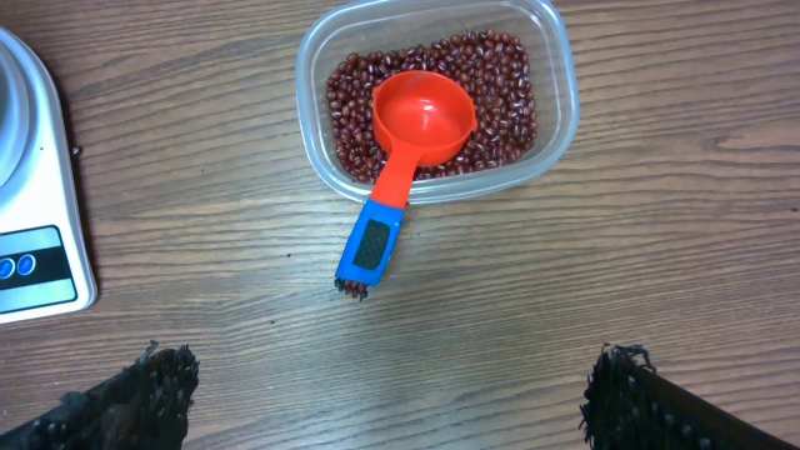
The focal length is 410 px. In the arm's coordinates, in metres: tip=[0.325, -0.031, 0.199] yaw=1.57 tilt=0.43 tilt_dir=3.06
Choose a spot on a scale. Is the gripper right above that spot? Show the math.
Scale: pixel (48, 286)
Spot straight below the gripper: (387, 269)
Gap right in the image ≈ -0.240 m
Gap up in the image ≈ -0.013 m
Image right, in the arm's axes = (cos(yaw), sin(yaw)) = (cos(1.57), sin(1.57)) = (0.001, 1.000)
Image up, in the arm's axes = (-sin(yaw), cos(yaw)) = (-1.000, 0.001)
Move = gap right × image right + gap up × image up = -0.240 × (0.001, 1.000) + (-0.013) × (-1.000, 0.001) = (0.013, -0.240) m
Target = tip + move = (0.325, -0.031) + (0.013, -0.240) = (0.338, -0.271) m
Length of the move = √(0.013² + (-0.240)²) = 0.240 m
Lined up (within 0.02 m)? 0.240 ≥ 0.02, so no
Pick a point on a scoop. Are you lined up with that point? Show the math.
Scoop: pixel (423, 108)
Spot straight below the gripper: (387, 269)
Gap right in the image ≈ 0.023 m
Gap up in the image ≈ 0.113 m
Image right, in the arm's axes = (cos(yaw), sin(yaw)) = (cos(1.57), sin(1.57)) = (0.001, 1.000)
Image up, in the arm's axes = (-sin(yaw), cos(yaw)) = (-1.000, 0.001)
Move = gap right × image right + gap up × image up = 0.023 × (0.001, 1.000) + 0.113 × (-1.000, 0.001) = (-0.113, 0.023) m
Target = tip + move = (0.325, -0.031) + (-0.113, 0.023) = (0.212, -0.008) m
Length of the move = √((-0.113)² + 0.023²) = 0.115 m
Lined up (within 0.02 m)? 0.115 ≥ 0.02, so no
